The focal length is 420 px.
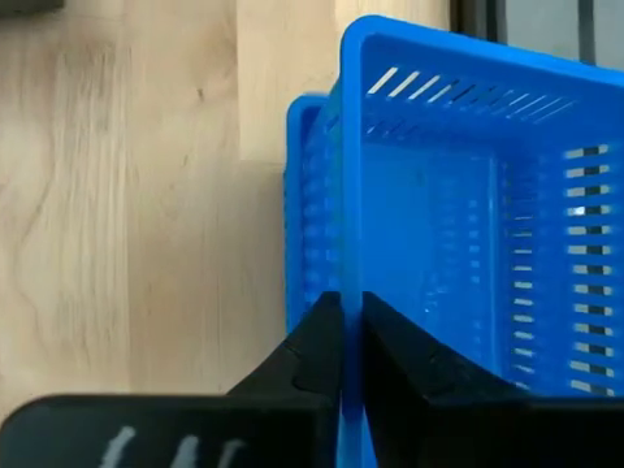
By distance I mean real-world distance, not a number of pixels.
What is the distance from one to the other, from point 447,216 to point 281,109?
3.45 inches

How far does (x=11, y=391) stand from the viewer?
0.511 ft

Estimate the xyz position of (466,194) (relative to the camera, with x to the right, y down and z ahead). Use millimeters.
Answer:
(62, -16, 172)

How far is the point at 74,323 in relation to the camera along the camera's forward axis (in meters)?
0.163

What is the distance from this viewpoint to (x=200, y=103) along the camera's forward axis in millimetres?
181

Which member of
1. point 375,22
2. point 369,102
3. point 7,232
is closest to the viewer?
point 375,22

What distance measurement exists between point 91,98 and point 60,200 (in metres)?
0.043

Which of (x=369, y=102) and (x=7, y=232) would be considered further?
(x=7, y=232)

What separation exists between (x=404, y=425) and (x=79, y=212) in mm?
151

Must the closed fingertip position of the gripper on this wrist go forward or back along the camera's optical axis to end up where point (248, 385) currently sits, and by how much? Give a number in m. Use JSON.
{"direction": "back", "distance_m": 0.049}

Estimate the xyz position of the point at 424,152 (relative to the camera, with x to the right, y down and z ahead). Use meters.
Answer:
(0.044, -0.032, 0.166)

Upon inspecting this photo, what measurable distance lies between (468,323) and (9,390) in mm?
180

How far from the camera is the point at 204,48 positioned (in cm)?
18.3

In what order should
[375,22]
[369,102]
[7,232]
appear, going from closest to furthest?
[375,22] < [369,102] < [7,232]

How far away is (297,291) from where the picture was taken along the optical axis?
0.143 metres

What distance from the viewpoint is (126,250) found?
0.170 metres

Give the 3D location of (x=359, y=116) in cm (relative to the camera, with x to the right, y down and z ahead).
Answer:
(1.1, -2.6, 9.5)

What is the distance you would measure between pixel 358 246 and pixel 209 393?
0.400ft

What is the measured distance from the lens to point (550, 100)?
0.447ft

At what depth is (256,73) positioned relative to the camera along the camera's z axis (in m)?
0.190

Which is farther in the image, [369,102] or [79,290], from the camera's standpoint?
[79,290]

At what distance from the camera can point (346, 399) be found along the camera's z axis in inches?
3.44

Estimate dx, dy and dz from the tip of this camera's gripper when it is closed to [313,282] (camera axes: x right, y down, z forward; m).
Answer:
(-0.008, -0.004, 0.022)

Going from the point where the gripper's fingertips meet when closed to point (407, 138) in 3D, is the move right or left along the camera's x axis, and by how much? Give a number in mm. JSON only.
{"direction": "right", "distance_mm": 28}

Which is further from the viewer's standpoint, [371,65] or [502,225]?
[502,225]

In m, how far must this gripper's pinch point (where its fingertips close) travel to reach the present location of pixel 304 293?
0.033

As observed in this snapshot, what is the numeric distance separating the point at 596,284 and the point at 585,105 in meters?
0.060
